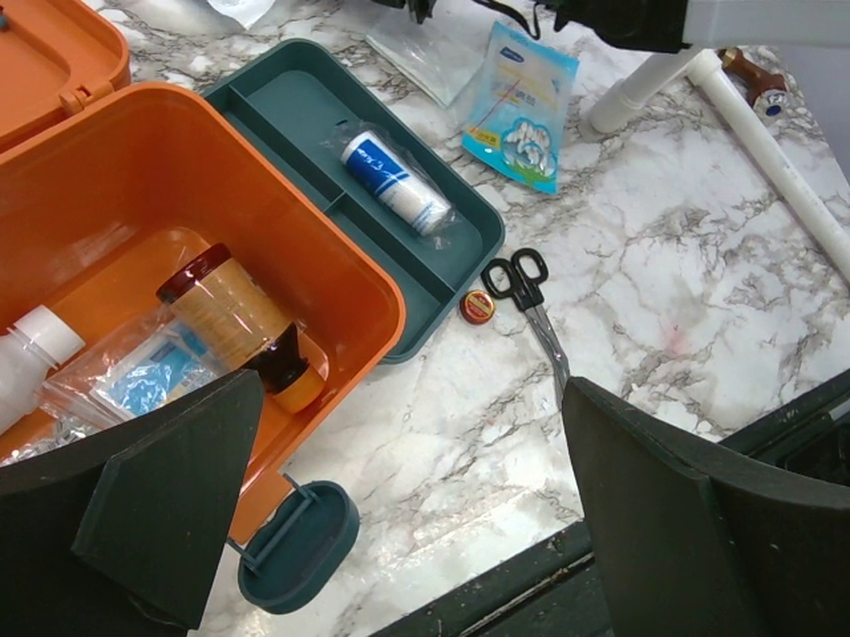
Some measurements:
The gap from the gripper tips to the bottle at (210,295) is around 16 cm.
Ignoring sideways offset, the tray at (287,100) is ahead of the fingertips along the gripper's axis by 30 cm.
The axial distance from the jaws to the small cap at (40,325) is 8 cm.
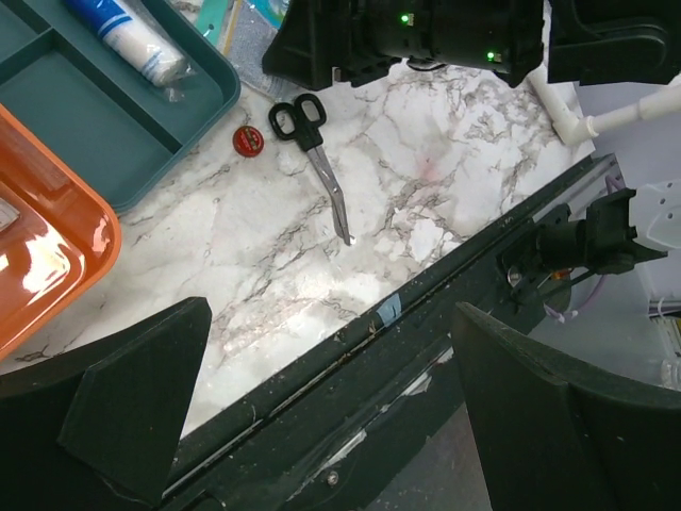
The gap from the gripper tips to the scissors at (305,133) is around 27 cm.
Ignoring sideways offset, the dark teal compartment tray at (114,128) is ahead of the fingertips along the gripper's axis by 18 cm.
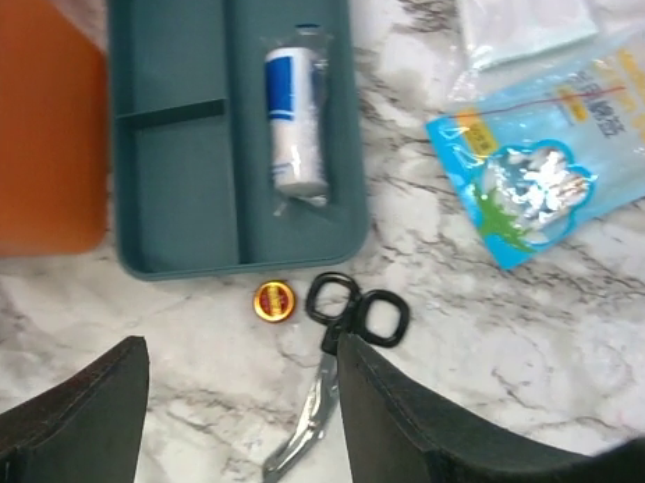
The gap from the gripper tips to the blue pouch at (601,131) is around 25 cm.
